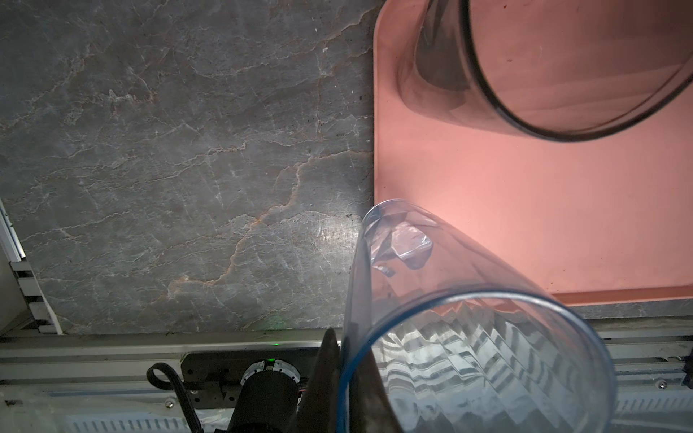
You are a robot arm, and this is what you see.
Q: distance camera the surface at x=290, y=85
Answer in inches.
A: Close to 8.0 inches.
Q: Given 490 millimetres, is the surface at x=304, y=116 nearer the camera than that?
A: Yes.
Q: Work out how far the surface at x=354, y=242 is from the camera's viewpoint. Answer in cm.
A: Maybe 24.4 centimetres.
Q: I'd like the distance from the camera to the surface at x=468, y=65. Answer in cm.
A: Maybe 7.9 centimetres.
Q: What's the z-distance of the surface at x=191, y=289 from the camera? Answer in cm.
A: About 25.5 centimetres.
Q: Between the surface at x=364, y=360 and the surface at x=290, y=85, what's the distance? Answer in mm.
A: Roughly 196 millimetres.
